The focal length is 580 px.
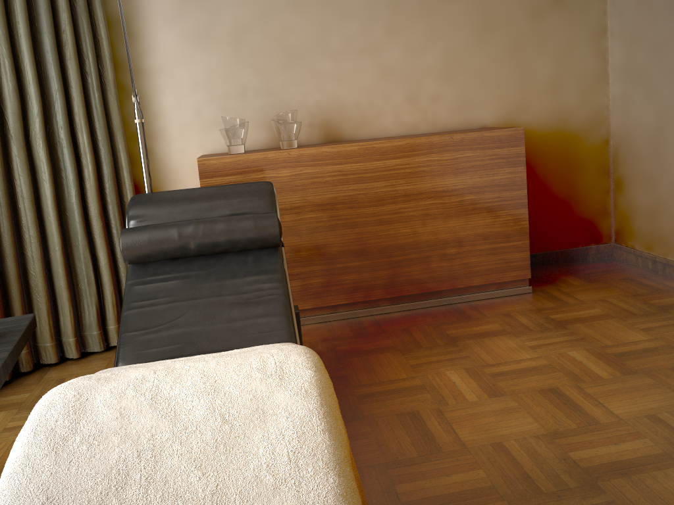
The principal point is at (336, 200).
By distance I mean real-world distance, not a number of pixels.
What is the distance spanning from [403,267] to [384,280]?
0.12 m

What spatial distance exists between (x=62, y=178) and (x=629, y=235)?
317 cm

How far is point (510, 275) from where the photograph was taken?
3.11m

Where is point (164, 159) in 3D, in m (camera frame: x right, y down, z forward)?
(-0.94, -0.22, 3.18)

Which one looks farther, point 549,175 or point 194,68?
point 549,175

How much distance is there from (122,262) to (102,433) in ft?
6.30

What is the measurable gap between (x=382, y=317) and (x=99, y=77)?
1.85 meters

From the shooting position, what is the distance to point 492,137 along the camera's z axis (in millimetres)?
3001

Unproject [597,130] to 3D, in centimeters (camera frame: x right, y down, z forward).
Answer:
(160, -43, 357)

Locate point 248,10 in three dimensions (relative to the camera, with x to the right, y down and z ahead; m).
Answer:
(-0.48, -1.03, 3.15)

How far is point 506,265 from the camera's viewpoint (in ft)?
10.2

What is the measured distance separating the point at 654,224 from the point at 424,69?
5.16 ft

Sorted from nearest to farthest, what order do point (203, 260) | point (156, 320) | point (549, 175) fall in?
point (156, 320) → point (203, 260) → point (549, 175)

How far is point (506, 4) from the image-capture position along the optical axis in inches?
133

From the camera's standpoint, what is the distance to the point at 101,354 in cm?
281

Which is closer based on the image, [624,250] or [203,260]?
[203,260]

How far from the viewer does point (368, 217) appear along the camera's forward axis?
2.95 m

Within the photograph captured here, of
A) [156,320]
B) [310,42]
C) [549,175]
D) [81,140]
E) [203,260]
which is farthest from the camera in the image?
[549,175]

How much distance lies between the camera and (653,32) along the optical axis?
3127 mm

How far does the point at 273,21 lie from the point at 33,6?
117 cm

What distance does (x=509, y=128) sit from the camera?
301 centimetres

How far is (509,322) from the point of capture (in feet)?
9.04

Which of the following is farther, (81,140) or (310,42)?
(310,42)
